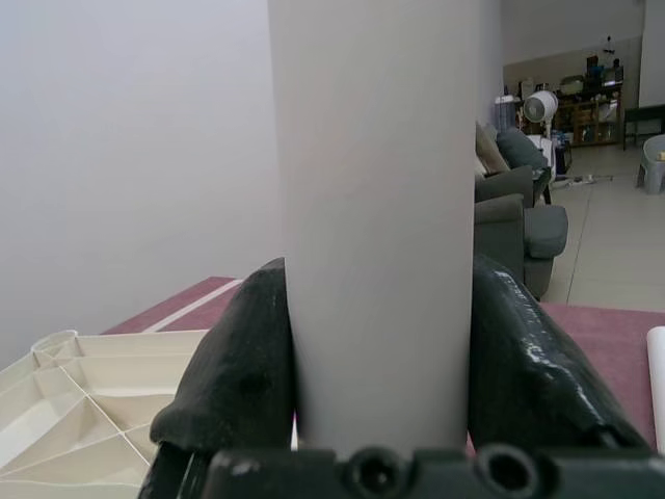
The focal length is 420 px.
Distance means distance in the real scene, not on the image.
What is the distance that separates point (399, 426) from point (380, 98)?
5.1 centimetres

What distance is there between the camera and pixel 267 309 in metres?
0.070

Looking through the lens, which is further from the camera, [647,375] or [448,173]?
[647,375]

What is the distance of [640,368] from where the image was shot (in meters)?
0.371

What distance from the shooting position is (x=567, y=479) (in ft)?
0.207

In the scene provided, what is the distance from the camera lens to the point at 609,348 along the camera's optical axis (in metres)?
0.404

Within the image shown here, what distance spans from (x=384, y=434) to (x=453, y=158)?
0.148 ft

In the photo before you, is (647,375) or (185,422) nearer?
(185,422)

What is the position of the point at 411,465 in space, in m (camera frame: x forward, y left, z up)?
(0.064, -0.012, -0.033)

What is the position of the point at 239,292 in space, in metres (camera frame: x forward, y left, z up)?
(0.076, 0.017, -0.009)

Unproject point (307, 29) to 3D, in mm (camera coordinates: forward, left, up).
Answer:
(58, 4, 30)

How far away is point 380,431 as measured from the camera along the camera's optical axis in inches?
2.70

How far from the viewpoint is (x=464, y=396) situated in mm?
72

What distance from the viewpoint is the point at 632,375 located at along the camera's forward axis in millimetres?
364

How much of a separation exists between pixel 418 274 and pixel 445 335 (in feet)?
0.039

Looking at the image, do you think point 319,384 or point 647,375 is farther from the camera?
point 647,375

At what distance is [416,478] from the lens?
6.3 cm

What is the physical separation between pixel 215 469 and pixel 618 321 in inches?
19.47

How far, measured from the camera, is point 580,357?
0.062 metres

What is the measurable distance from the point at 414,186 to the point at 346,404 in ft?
0.120

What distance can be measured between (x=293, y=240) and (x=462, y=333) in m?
0.031
